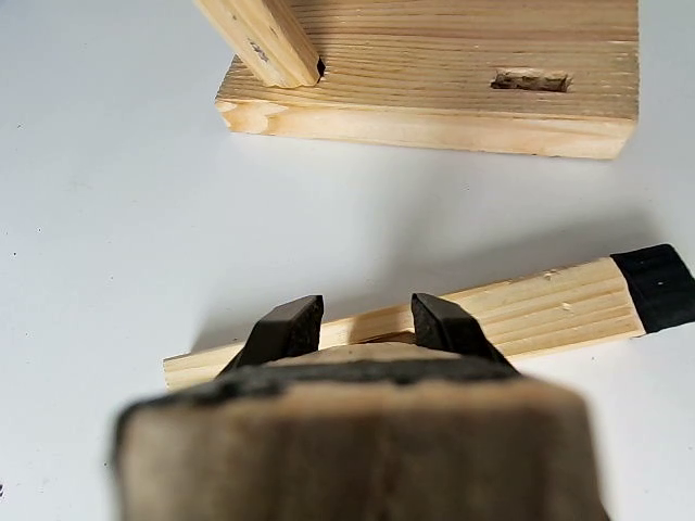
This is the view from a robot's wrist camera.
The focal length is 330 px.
Tell me the distance between pixel (460, 276) and pixel (11, 278). I need it in cm. 31.8 cm
What depth would a depth sensor at the camera report for pixel (11, 278) (cm)? 24.0 cm
Is pixel (131, 214) further back in the scene than pixel (460, 276)? Write 1 for yes and 0 for no. 1
is pixel (185, 255) behind pixel (611, 261) depth-wise
Write 1 for yes and 0 for no. 1
